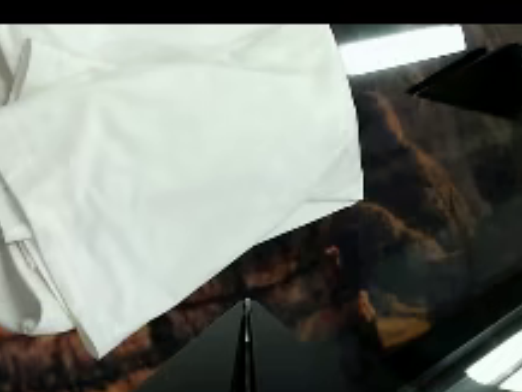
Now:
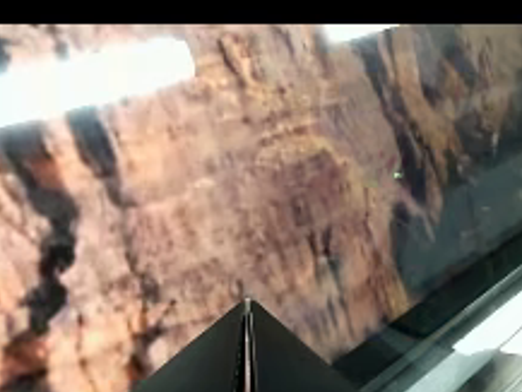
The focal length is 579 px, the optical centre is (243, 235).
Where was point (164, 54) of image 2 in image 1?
[198, 76]
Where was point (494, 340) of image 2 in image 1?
[494, 375]
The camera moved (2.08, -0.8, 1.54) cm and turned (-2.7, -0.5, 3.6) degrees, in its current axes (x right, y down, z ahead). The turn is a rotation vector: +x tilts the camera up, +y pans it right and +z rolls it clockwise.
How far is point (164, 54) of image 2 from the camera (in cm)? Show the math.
Match in image 1: (198, 76)
Lens distortion: small
Without the rotation = (198, 76) rotated by (2.7, 0.5, -3.6) degrees = (192, 49)
Shift in x = 192 - 164 = 28 px
Pixels from centre = 192 - 243 = -51 px
Depth = (focal length · move right - pixels from centre · move ahead) / shift = (579 · 2.08 - (-51) · 1.54) / 28 = (1204.32 - (-78.54)) / 28 = 1282.86 / 28 = 45.8 cm
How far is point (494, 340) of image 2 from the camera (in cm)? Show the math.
Match in image 1: (494, 375)
Lens distortion: small
Without the rotation = (494, 375) rotated by (2.7, 0.5, -3.6) degrees = (505, 331)
Shift in x = 505 - 494 = 11 px
Pixels from centre = 505 - 243 = 262 px
Depth = (focal length · move right - pixels from centre · move ahead) / shift = (579 · 2.08 - 262 · 1.54) / 11 = (1204.32 - 403.48) / 11 = 800.84 / 11 = 72.8 cm
